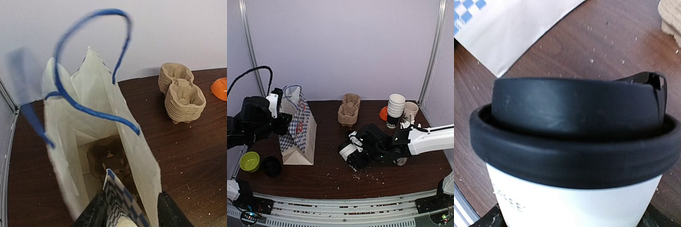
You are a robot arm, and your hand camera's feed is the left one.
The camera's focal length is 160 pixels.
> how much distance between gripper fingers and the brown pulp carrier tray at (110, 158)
30.0 cm
